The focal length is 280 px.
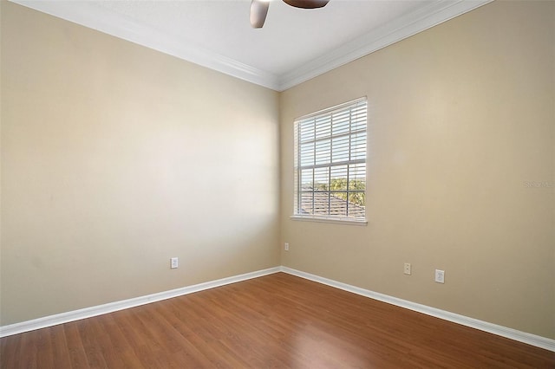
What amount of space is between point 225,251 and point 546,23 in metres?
3.62

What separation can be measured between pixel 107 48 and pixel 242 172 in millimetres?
1970

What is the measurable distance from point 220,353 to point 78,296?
1510 mm

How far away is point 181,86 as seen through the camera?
10.5 feet

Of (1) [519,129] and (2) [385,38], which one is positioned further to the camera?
(2) [385,38]

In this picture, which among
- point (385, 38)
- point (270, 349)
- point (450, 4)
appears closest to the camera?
point (270, 349)

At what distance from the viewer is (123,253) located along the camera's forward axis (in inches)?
109

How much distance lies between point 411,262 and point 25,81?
377cm

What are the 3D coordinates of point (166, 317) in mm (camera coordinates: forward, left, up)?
(2529, 1009, -1215)

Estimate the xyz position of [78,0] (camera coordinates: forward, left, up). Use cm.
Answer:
(244, 175, 162)

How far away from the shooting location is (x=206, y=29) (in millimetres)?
2881

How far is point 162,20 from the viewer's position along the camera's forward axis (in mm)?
2719

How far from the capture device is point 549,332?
195cm

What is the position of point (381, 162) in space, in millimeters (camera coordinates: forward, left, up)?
(2955, -1105, 236)

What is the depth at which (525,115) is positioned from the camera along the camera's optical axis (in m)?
2.06

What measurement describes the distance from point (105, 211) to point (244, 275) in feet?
6.13

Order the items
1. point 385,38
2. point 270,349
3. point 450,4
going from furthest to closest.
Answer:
point 385,38, point 450,4, point 270,349

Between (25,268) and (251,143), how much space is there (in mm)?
2651

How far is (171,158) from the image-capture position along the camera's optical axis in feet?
10.2

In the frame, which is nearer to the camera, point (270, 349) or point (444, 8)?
point (270, 349)

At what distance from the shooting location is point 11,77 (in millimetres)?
2236

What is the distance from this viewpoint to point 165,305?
2822 millimetres

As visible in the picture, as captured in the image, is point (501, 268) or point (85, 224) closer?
point (501, 268)
